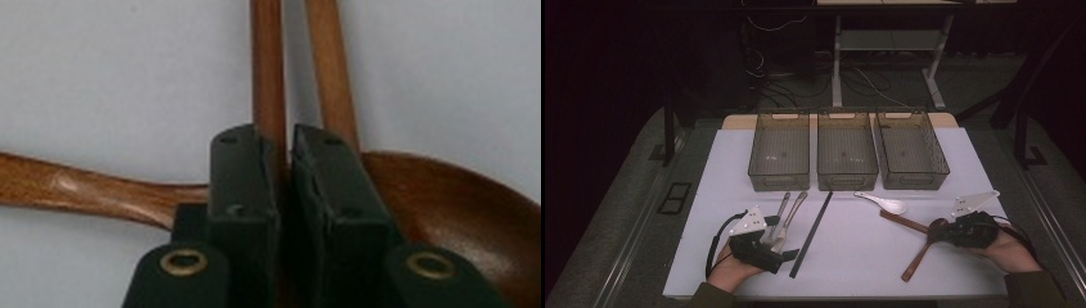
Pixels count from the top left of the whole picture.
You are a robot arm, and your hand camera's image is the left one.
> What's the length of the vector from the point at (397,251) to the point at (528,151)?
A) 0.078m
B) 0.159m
A) 0.078m
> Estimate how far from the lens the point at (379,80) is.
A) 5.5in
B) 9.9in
A) 5.5in
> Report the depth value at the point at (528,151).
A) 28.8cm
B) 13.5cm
B) 13.5cm
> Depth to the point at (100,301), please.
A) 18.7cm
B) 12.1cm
B) 12.1cm
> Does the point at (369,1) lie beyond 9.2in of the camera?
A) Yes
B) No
B) No
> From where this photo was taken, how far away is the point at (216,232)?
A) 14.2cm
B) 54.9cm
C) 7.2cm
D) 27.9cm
C) 7.2cm
